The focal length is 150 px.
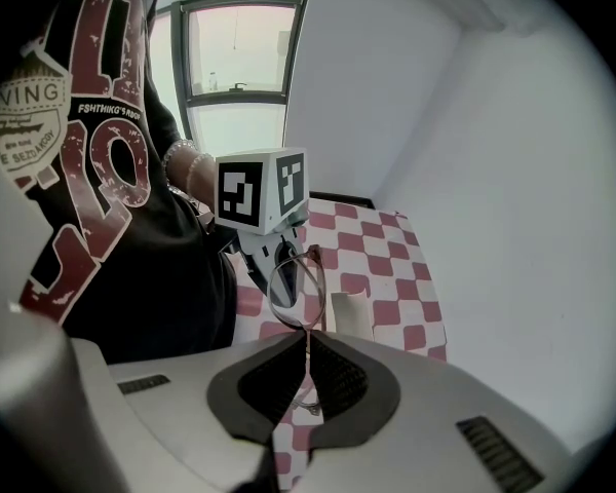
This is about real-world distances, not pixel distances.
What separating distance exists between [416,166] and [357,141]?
0.527 meters

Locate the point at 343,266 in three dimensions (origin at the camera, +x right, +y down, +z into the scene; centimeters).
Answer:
(9.6, 5.4, 41.0)

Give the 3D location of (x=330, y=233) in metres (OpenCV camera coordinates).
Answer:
(0.067, -0.039, 0.463)

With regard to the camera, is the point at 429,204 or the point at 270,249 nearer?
the point at 270,249

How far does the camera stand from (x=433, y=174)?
2.920 ft

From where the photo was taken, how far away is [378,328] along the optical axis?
334 mm

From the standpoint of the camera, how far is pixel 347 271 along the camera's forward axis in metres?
0.404

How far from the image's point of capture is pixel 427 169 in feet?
3.086

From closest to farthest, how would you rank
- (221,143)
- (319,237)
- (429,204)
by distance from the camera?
(319,237), (429,204), (221,143)

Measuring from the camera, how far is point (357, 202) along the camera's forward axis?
5.732 ft

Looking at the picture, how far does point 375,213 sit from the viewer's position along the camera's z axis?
56.5 centimetres

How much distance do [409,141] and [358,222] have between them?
1250 millimetres

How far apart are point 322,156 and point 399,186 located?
74.5cm

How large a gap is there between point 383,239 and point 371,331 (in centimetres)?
32.0

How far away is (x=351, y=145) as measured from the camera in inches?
45.83

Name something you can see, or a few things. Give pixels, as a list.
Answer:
- glasses [294, 289]

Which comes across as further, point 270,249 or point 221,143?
point 221,143

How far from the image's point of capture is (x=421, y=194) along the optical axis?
1.019m
